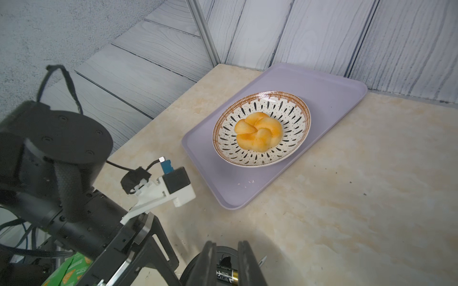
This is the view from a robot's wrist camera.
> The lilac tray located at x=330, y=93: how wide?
I'd put it at 36.4 centimetres.
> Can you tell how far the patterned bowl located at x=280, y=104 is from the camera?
The patterned bowl located at x=280, y=104 sits about 35.9 centimetres away.
